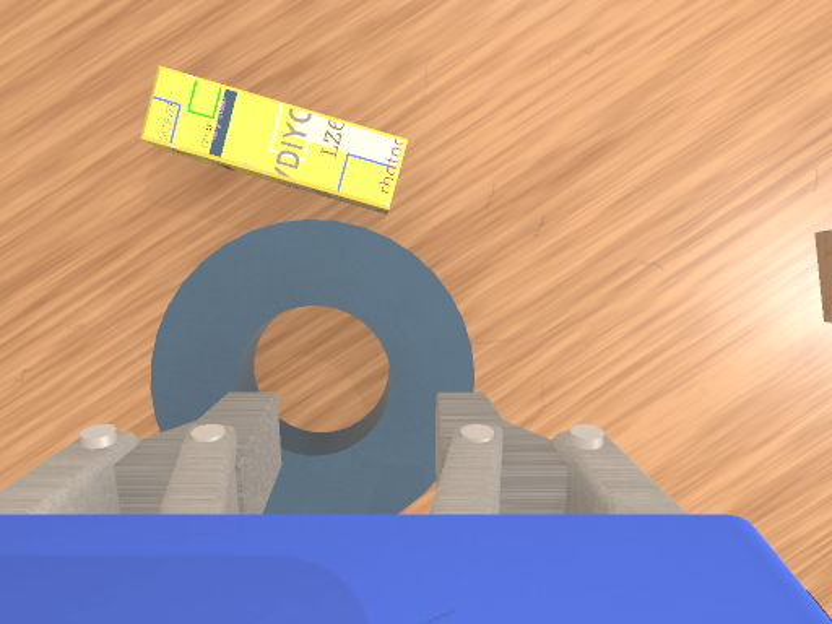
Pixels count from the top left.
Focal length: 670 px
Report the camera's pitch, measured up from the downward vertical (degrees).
6
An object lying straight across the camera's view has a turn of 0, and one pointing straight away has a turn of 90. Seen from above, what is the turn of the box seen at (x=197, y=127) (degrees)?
16
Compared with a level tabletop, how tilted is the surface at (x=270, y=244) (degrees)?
0
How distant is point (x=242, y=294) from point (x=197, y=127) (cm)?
4
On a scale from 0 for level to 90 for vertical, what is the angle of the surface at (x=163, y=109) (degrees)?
0
